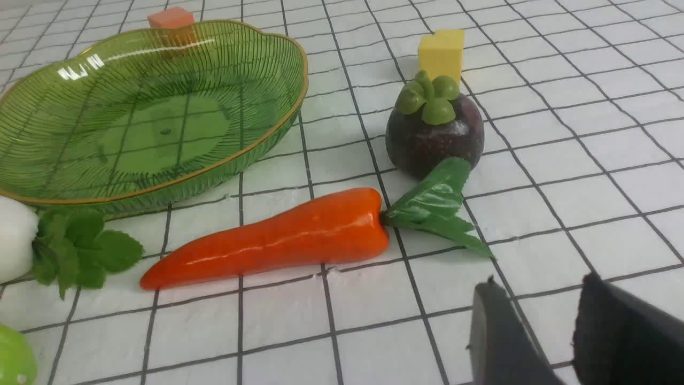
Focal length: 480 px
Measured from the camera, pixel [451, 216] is 28.3 cm away.
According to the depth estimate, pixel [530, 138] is 36.4 cm from the camera.
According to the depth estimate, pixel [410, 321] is 25.4 cm from the camera.
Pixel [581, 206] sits 30.5 cm from the camera.
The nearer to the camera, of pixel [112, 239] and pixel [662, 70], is pixel [112, 239].
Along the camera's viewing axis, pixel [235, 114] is 42.3 cm out.
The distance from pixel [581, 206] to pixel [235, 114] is 28.4 cm.
